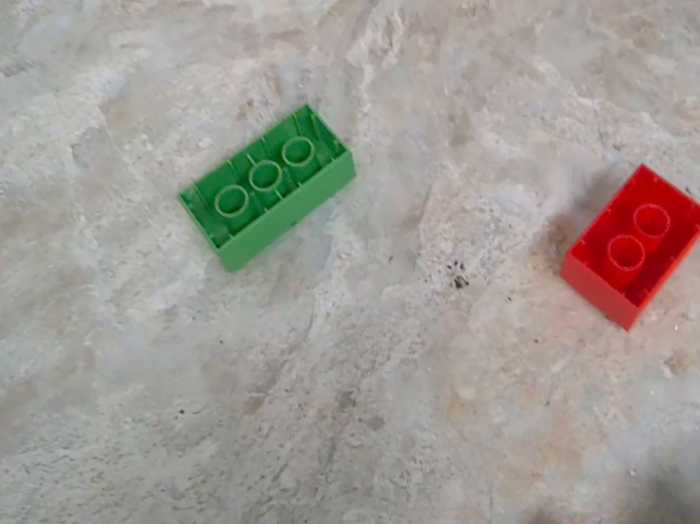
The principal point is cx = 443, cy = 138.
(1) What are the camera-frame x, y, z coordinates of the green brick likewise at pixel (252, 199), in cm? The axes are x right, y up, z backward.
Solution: (-6.5, -0.9, -26.8)
